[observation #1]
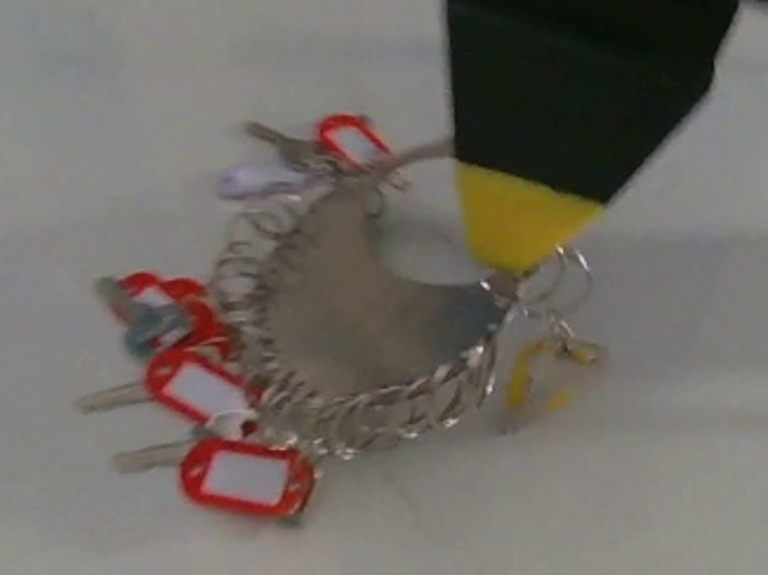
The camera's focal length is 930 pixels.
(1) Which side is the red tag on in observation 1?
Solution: Left
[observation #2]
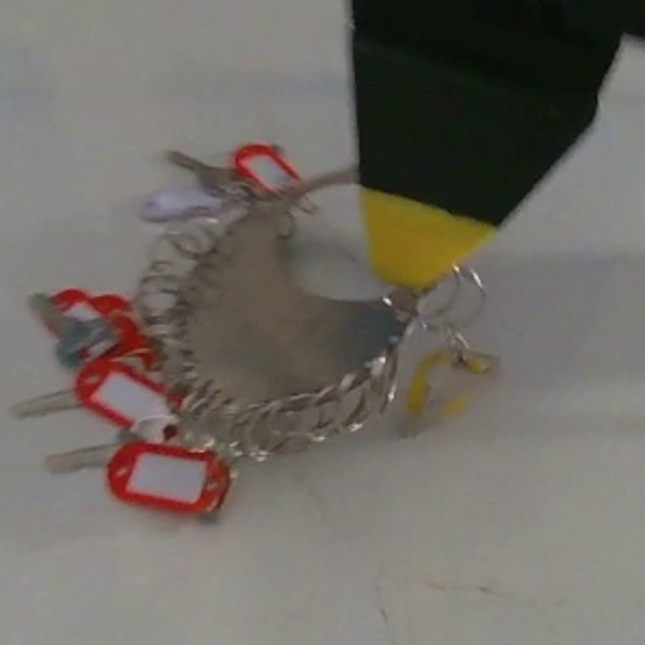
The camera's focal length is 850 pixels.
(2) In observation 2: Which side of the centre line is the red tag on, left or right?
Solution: Left
